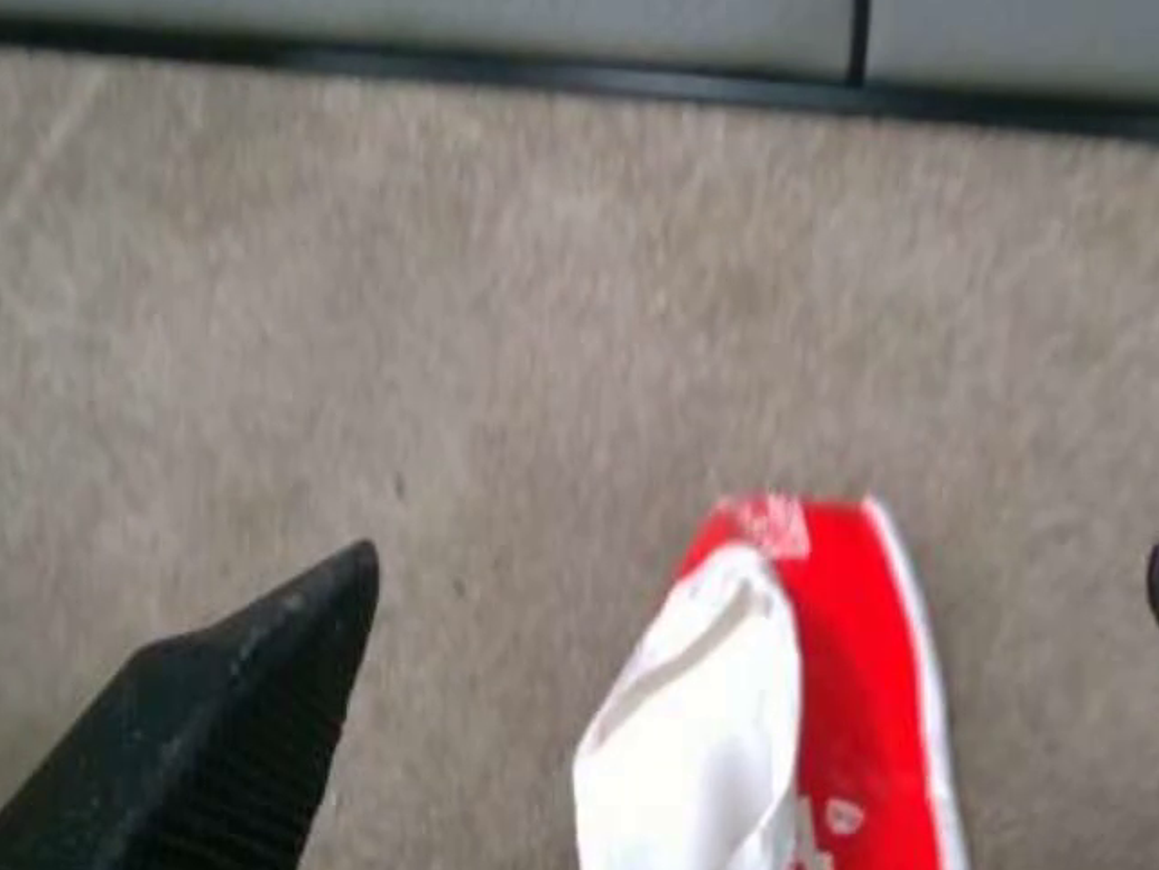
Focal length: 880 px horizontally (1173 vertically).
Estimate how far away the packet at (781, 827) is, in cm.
21.5
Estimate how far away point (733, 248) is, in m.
0.319
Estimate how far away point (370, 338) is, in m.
0.316
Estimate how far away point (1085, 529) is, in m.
0.259
